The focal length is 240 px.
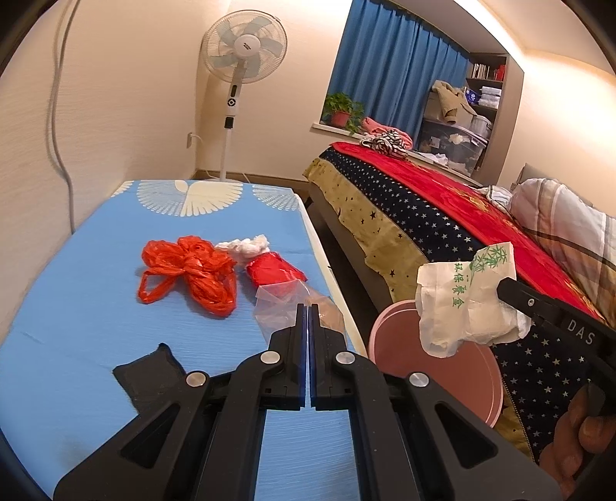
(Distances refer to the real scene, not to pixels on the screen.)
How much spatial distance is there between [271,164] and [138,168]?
3.502ft

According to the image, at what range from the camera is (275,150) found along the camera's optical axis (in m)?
1.466

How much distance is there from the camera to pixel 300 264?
0.356 metres

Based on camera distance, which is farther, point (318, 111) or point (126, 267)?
point (318, 111)

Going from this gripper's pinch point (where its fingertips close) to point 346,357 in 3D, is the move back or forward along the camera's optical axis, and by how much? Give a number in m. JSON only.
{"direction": "back", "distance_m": 0.052}

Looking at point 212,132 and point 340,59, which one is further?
point 340,59

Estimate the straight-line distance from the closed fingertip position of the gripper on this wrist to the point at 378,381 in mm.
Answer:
69

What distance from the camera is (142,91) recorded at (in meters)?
0.411

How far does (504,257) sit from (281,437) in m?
0.237

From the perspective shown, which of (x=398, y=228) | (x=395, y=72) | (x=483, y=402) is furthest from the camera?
(x=395, y=72)

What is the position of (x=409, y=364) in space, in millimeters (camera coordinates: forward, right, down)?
(390, 194, 215)

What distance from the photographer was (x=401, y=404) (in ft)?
0.203

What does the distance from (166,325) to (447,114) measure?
100.20 inches

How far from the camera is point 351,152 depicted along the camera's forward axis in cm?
89.3

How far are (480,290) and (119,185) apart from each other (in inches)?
27.86

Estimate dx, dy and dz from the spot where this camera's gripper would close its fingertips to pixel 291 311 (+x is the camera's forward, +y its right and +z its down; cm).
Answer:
(1.1, -1.0, 0.1)

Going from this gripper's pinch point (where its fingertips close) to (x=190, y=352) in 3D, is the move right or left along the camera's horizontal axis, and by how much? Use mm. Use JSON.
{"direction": "left", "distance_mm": 115}

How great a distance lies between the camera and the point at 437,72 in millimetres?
1781

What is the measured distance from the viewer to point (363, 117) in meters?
1.947

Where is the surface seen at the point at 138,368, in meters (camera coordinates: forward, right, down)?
(0.161, -0.160, 0.109)

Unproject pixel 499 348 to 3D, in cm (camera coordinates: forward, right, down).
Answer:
(27.0, 31.3, 15.8)

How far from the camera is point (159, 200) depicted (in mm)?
431

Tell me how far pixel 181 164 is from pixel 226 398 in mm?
1256

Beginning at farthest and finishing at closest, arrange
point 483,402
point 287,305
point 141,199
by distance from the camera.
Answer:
point 141,199
point 483,402
point 287,305

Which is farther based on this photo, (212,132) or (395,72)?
(395,72)

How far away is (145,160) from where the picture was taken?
58.3 cm

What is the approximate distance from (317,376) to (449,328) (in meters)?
0.159
